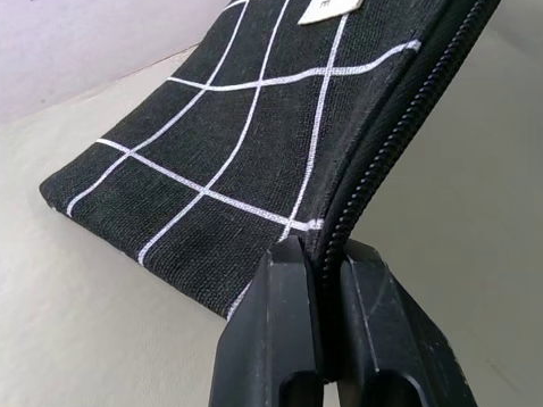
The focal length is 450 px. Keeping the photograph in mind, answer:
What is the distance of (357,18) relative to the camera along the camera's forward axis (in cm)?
12.2

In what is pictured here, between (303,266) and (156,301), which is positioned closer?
(303,266)

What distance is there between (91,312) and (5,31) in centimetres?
14.6

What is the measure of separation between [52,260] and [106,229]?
0.018 m

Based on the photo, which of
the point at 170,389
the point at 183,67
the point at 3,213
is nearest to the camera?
the point at 170,389

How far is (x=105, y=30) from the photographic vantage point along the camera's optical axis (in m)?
0.202

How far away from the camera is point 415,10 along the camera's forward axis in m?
0.092

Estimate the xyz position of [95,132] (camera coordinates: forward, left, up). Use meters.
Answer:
(0.168, 0.065, 0.026)

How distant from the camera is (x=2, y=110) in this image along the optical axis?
0.174 m

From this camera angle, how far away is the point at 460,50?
0.082 meters

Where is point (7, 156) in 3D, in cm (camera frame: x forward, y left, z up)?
(16.2, 9.5, 1.7)

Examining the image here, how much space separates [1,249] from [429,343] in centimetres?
13.2

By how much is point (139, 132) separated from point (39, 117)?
41mm

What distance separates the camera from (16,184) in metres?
0.154

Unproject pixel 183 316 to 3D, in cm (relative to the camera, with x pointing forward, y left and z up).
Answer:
(12.5, 2.5, -3.2)

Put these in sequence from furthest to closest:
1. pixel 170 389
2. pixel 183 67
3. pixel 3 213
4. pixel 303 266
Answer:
pixel 183 67 > pixel 3 213 > pixel 170 389 > pixel 303 266

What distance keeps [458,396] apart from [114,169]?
5.21 inches

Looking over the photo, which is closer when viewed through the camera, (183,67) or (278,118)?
(278,118)

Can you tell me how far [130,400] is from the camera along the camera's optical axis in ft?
0.375

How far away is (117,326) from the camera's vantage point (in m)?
0.124

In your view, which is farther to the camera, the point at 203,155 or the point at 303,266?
the point at 203,155

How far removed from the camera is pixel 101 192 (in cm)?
15.1
